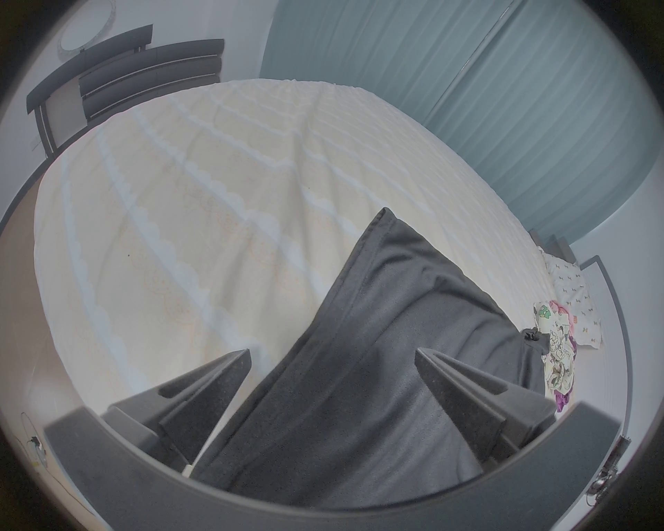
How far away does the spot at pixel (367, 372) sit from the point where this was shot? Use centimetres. 12 cm
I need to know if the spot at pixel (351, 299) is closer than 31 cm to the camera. Yes
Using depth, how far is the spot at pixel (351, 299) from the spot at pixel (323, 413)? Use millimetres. 88 mm
